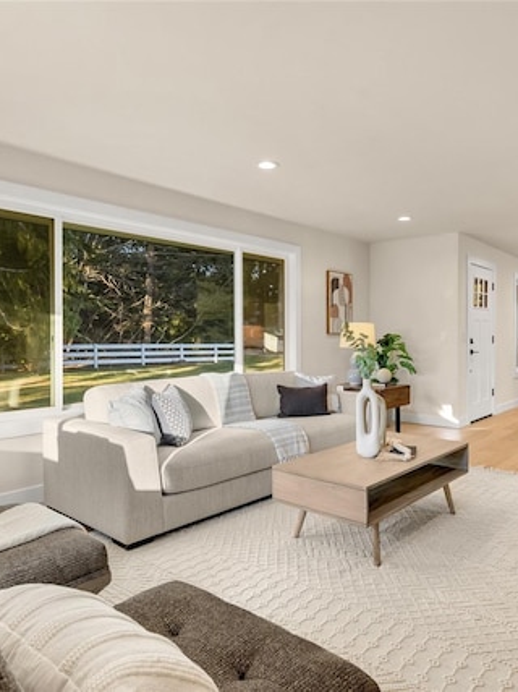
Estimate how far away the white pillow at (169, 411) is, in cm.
317.4
